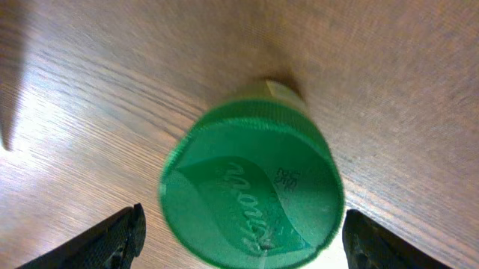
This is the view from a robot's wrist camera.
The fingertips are 80 mm off the table.
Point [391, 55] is 0 mm above the table.
